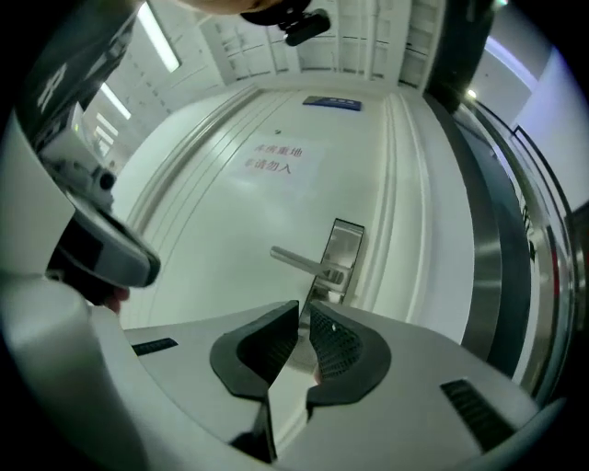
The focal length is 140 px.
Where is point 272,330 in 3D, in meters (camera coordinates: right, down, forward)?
(-0.015, 0.058, 0.073)

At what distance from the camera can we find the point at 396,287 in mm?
206

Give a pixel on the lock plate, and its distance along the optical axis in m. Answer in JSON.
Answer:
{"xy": [340, 255], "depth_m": 0.276}

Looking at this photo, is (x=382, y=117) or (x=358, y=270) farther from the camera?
(x=382, y=117)

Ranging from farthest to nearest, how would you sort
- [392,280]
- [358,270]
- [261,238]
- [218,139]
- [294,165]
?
[218,139] > [294,165] > [261,238] > [358,270] > [392,280]

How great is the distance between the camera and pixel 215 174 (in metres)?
0.406

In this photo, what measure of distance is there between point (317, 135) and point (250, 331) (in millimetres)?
522

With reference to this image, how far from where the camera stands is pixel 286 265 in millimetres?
289

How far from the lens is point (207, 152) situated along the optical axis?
460 millimetres

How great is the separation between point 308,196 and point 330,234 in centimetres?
11.0

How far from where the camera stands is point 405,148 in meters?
0.303

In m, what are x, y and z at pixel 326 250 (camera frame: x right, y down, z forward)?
(0.059, 0.034, 0.284)

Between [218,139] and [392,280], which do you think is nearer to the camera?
[392,280]

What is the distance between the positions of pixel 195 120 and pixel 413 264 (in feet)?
3.651

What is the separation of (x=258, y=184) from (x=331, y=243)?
253mm

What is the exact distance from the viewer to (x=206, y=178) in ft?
1.333

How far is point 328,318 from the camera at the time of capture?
7.8 centimetres

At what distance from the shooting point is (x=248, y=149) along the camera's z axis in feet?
1.392
